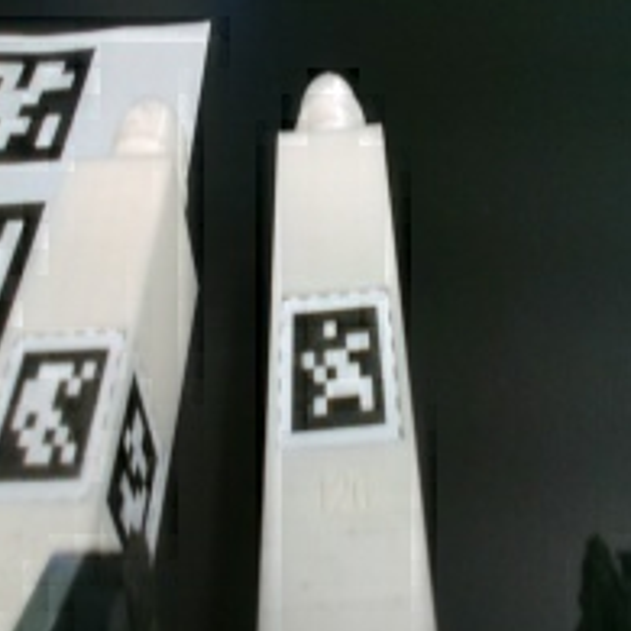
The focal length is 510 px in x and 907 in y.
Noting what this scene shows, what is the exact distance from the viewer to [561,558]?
12.2 cm

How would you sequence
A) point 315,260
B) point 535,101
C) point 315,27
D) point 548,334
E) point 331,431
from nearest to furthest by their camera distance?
point 331,431
point 315,260
point 548,334
point 535,101
point 315,27

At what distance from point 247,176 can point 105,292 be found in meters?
0.075

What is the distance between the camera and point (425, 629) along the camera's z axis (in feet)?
0.279

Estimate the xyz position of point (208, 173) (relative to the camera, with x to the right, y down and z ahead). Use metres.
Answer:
(-0.040, -0.030, 0.192)

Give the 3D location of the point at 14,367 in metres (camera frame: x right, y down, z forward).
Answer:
(-0.066, 0.006, 0.117)

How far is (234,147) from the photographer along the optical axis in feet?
0.648

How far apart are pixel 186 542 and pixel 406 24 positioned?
0.535 feet

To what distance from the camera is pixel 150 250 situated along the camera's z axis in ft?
0.425

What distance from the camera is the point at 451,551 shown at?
12.4 centimetres

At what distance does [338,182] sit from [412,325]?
3.6 cm

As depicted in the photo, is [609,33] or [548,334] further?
[609,33]

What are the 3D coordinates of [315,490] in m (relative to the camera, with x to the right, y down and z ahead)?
(0.000, 0.019, 0.098)

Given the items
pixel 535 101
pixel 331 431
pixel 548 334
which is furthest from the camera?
pixel 535 101

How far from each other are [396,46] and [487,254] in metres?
0.082

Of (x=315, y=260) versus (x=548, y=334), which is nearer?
(x=315, y=260)

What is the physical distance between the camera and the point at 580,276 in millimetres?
159

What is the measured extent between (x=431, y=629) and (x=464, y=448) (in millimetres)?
56

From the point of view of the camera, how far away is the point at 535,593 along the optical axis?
11.8 cm

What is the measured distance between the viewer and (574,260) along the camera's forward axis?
163 mm

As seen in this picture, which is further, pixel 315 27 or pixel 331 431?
pixel 315 27

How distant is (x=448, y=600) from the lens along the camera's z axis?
0.391ft

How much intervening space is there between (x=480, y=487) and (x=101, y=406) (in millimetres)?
91
